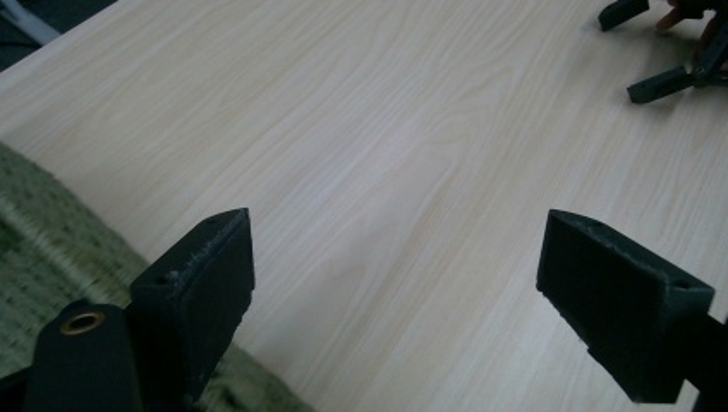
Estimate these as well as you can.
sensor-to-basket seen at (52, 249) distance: 5.4 in
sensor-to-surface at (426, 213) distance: 11.1 in
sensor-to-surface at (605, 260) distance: 3.0 in
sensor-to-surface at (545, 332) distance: 9.8 in
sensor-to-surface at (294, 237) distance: 10.7 in
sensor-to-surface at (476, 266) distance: 10.5 in
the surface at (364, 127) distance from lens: 12.4 in
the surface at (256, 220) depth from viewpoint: 10.9 in
